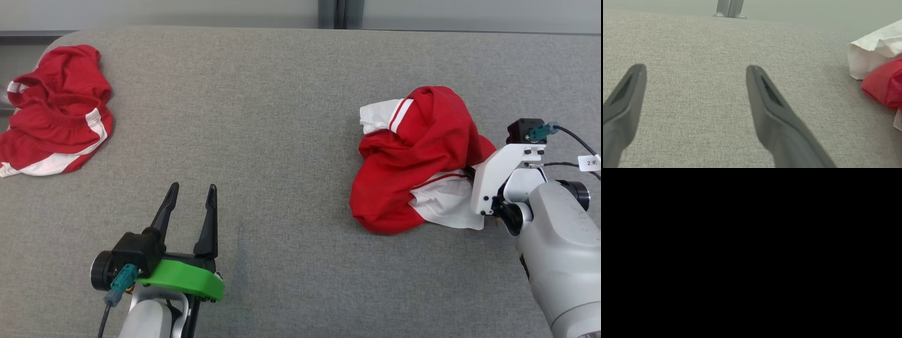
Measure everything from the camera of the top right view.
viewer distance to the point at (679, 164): 188 millimetres
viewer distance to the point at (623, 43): 283 millimetres
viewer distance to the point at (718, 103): 245 millimetres
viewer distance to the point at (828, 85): 313 millimetres
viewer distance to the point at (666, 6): 674 millimetres
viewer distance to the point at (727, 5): 731 millimetres
